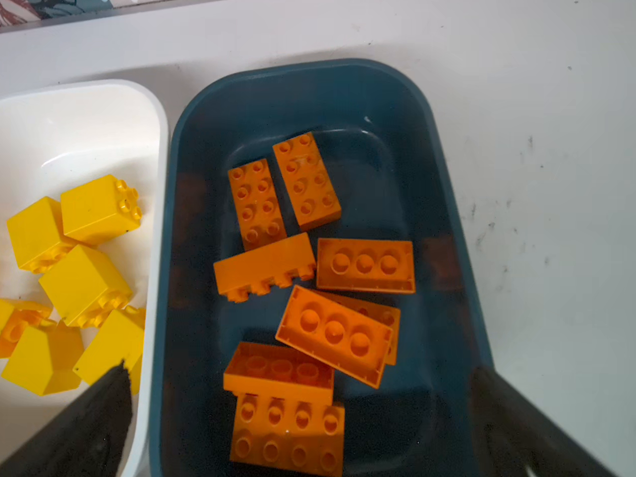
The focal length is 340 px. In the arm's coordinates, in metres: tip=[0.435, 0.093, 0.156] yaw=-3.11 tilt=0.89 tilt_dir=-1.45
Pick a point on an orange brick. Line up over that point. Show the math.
Orange brick: at (323, 327)
Going straight down, the gripper lands at: (323, 366)
Error right in the image ≈ 0.001 m
Error up in the image ≈ 0.019 m
Image right, in the arm's axes = (cos(yaw), sin(yaw)) = (cos(-3.11), sin(-3.11)) = (-1.000, -0.032)
Image up, in the arm's axes = (-sin(yaw), cos(yaw)) = (0.032, -1.000)
Move = error right · image right + error up · image up = 0.001 · (-1.000, -0.032) + 0.019 · (0.032, -1.000) = (0.000, -0.019) m
Target = tip + move = (0.435, 0.093) + (0.000, -0.019) = (0.435, 0.074) m
Length of the move = √(0.000² + (-0.019)²) = 0.019 m
Lined up already (within 0.02 m)? 0.019 < 0.02, so yes
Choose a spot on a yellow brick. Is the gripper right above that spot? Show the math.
Yellow brick: at (101, 212)
Going straight down, the gripper lands at: (323, 366)
Error right in the image ≈ -0.152 m
Error up in the image ≈ 0.089 m
Image right, in the arm's axes = (cos(yaw), sin(yaw)) = (cos(-3.11), sin(-3.11)) = (-1.000, -0.032)
Image up, in the arm's axes = (-sin(yaw), cos(yaw)) = (0.032, -1.000)
Move = error right · image right + error up · image up = -0.152 · (-1.000, -0.032) + 0.089 · (0.032, -1.000) = (0.155, -0.084) m
Target = tip + move = (0.435, 0.093) + (0.155, -0.084) = (0.590, 0.009) m
Length of the move = √(0.155² + (-0.084)²) = 0.176 m
Lined up (within 0.02 m)? 0.176 ≥ 0.02, so no
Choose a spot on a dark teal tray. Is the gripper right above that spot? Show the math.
Dark teal tray: at (363, 109)
Going straight down, the gripper lands at: (323, 366)
Error right in the image ≈ 0.034 m
Error up in the image ≈ 0.160 m
Image right, in the arm's axes = (cos(yaw), sin(yaw)) = (cos(-3.11), sin(-3.11)) = (-1.000, -0.032)
Image up, in the arm's axes = (-sin(yaw), cos(yaw)) = (0.032, -1.000)
Move = error right · image right + error up · image up = 0.034 · (-1.000, -0.032) + 0.160 · (0.032, -1.000) = (-0.029, -0.161) m
Target = tip + move = (0.435, 0.093) + (-0.029, -0.161) = (0.406, -0.068) m
Length of the move = √((-0.029)² + (-0.161)²) = 0.164 m
Lined up (within 0.02 m)? 0.164 ≥ 0.02, so no
